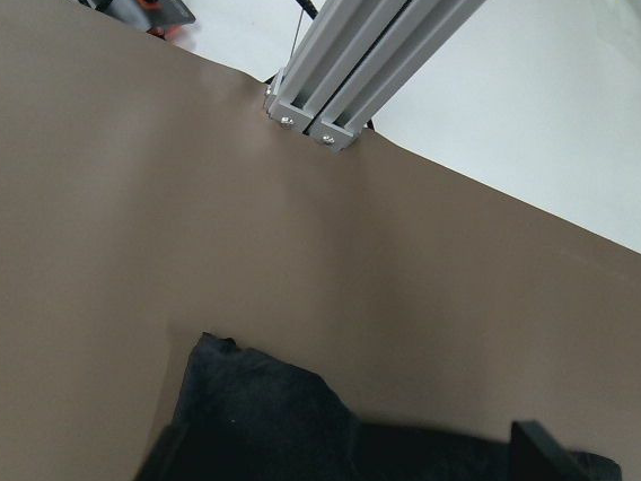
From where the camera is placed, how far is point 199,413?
0.28 meters

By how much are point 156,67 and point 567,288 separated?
0.37 metres

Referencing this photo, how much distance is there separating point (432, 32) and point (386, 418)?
228 mm

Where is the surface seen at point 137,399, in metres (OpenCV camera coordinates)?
(-0.094, 0.082, 0.268)

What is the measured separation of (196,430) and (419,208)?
231mm

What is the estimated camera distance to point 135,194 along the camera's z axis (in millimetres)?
310

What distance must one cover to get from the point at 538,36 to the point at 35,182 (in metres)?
0.65

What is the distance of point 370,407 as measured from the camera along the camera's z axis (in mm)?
327

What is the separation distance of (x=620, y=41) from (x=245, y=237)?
29.31 inches

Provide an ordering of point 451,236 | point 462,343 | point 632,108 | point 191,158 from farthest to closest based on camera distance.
point 632,108 > point 451,236 > point 462,343 > point 191,158

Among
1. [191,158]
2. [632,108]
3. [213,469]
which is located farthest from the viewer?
[632,108]

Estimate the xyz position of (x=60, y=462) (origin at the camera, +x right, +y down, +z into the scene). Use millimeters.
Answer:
(-122, 104, 242)

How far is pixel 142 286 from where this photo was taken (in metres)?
0.29

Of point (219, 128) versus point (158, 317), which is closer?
point (158, 317)

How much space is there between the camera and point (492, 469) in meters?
0.35

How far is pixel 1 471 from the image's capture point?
0.754ft

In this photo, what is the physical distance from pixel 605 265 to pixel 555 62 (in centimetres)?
32.5

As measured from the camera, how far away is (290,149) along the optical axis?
1.212 ft

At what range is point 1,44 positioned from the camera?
11.93 inches

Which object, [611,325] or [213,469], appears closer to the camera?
[213,469]

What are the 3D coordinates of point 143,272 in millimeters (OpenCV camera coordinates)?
(-100, 18, 295)

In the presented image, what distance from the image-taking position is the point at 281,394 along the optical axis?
0.29m
